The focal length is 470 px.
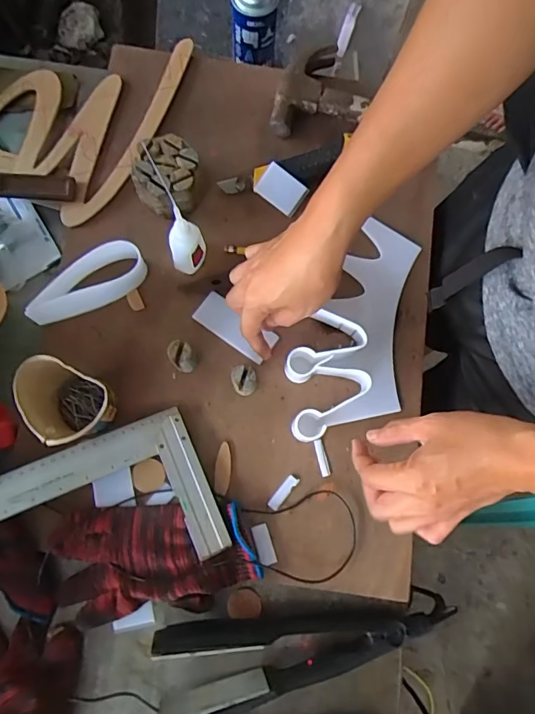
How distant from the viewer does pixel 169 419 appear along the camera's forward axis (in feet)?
1.619

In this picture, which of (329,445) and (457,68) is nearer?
(457,68)

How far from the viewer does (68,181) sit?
541 mm

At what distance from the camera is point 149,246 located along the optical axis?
0.537 m

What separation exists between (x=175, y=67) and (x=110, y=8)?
3.355 feet

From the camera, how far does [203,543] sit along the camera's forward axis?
0.461m

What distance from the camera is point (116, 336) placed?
1.702ft

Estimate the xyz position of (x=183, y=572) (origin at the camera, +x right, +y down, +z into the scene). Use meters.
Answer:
(-0.082, 0.210, 0.462)

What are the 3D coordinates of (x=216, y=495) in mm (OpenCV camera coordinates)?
(-52, 141, 485)

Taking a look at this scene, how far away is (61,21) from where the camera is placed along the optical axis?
4.202 ft

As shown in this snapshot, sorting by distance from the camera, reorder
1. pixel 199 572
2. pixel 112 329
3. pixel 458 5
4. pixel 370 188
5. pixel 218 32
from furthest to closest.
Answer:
pixel 218 32 > pixel 112 329 > pixel 199 572 > pixel 370 188 > pixel 458 5

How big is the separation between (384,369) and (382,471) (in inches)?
6.00

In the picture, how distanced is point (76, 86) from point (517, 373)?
60.9cm

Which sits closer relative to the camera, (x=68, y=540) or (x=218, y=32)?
(x=68, y=540)

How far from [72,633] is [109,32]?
1486 millimetres

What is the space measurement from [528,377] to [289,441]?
236 millimetres

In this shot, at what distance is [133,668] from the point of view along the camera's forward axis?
470mm

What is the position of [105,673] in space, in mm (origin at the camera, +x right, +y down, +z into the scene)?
(-163, 318, 476)

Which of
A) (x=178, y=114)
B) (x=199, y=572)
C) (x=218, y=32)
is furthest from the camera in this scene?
(x=218, y=32)

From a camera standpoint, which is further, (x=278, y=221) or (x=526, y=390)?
(x=278, y=221)

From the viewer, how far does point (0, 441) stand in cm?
49.1

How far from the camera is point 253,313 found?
1.423 ft

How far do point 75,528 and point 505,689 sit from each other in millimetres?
1182
